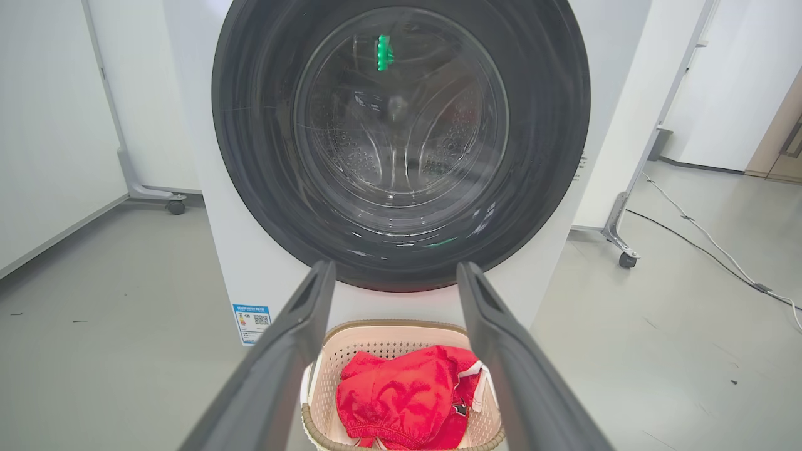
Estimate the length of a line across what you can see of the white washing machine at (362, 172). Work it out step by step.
Actual size ≈ 57.1 cm
Edges: (198, 172), (589, 172)
Size in pixels = 589 - 198 = 391 px
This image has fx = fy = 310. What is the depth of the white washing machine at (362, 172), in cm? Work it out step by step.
Distance = focal length × actual size / size in pixels = 310 × 57.1 / 391 = 45.3 cm
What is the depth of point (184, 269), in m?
0.848
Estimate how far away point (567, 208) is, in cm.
47.1
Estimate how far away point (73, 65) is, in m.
0.772
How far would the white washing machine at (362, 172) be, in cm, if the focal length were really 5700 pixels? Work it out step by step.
Distance = focal length × actual size / size in pixels = 5700 × 57.1 / 391 = 832.4 cm
